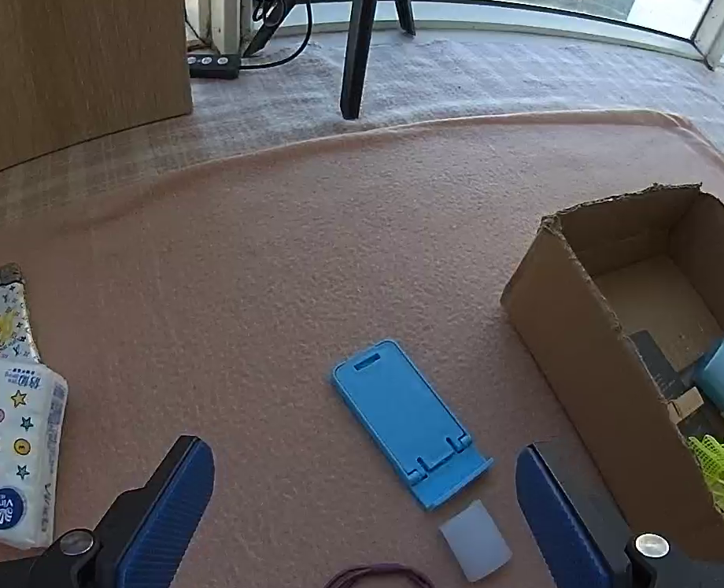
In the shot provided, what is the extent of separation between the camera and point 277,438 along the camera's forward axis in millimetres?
198

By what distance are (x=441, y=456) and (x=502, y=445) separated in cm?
3.3

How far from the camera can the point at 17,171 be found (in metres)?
0.277

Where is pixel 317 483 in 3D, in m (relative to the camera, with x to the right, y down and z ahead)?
(-0.019, 0.078, 0.189)

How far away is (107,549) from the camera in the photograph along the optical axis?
66mm

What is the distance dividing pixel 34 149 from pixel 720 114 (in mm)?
837

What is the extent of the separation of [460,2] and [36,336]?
557 millimetres

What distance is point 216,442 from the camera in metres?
0.193

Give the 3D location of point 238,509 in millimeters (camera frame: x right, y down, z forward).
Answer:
(-50, 87, 178)

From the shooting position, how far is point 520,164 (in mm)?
339

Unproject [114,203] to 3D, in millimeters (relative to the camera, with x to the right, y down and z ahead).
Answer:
(-148, -55, 261)

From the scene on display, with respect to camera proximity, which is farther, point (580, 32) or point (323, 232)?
point (580, 32)

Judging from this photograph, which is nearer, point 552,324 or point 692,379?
point 552,324

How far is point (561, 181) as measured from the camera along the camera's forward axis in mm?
336

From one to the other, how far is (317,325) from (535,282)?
0.107 meters

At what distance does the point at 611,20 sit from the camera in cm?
61.4

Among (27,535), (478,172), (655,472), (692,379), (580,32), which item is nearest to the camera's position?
(27,535)

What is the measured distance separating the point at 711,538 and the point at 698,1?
0.954m

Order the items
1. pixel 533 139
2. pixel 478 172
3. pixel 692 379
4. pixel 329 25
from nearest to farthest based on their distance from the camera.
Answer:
pixel 692 379 → pixel 478 172 → pixel 533 139 → pixel 329 25

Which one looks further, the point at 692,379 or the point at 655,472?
the point at 692,379

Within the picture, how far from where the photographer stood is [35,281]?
0.737 feet

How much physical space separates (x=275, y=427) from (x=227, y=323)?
5.8cm

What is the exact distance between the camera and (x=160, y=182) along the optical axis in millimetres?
273
